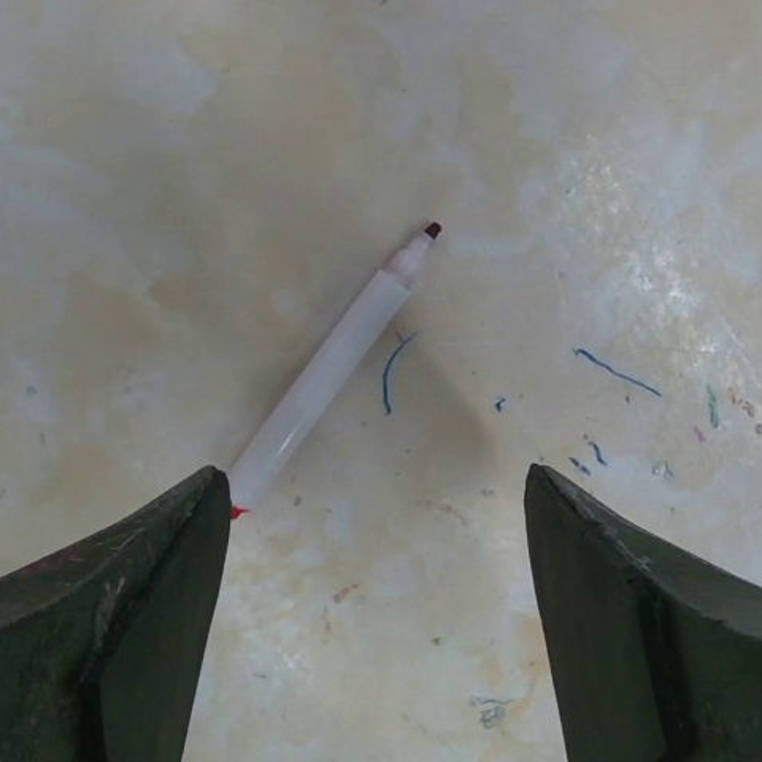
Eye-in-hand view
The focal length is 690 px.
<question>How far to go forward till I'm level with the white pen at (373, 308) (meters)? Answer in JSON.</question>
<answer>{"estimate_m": 0.037}</answer>
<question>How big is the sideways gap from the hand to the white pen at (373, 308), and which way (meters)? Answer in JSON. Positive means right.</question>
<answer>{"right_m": -0.001}</answer>
